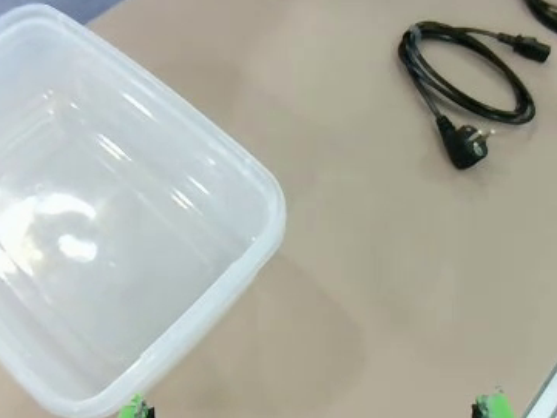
[INFO] 3D dist pixel (412, 26) to pixel (482, 209): 22.5 centimeters
[INFO] pixel (460, 91) observed depth: 55.1 centimeters
[INFO] pixel (412, 26) camera range: 58.9 centimeters
[INFO] larger camera distance pixel (304, 361) or pixel (332, 195): Pixel (332, 195)
